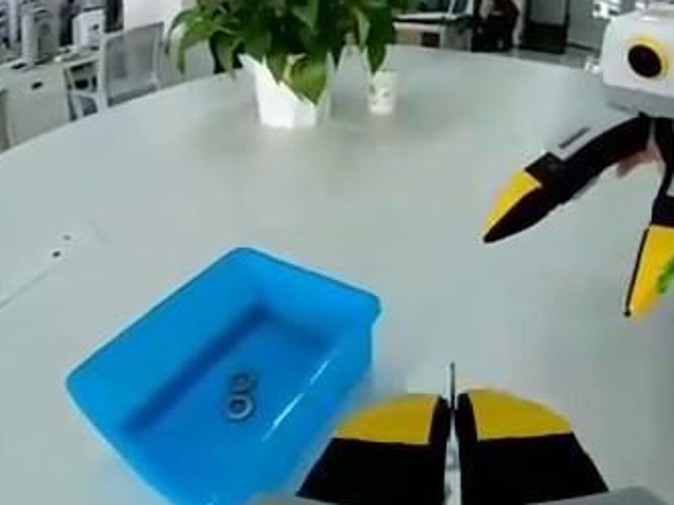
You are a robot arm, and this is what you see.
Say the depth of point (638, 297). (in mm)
162 mm
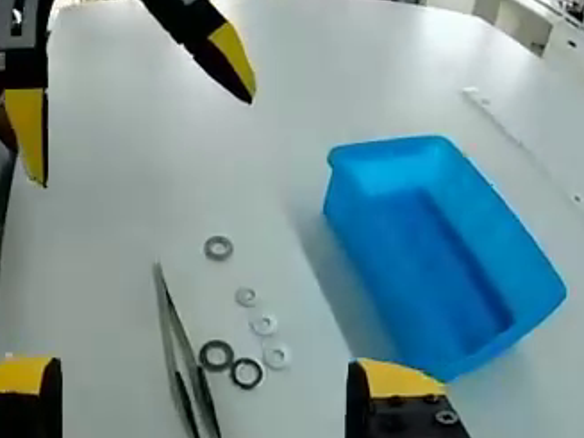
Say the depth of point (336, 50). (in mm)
514 mm
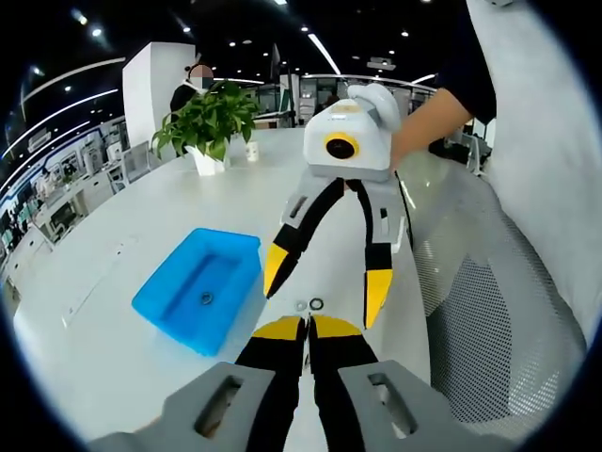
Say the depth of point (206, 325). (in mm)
157 mm
